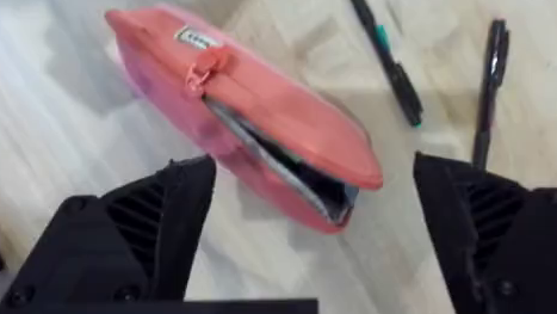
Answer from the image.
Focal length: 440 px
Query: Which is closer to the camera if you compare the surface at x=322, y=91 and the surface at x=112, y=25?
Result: surface at x=112, y=25
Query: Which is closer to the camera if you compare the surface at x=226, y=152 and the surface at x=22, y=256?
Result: surface at x=226, y=152
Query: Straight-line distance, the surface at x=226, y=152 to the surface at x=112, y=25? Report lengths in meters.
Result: 0.117
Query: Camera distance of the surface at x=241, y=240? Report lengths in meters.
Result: 0.402
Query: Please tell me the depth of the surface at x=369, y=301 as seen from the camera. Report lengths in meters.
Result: 0.402
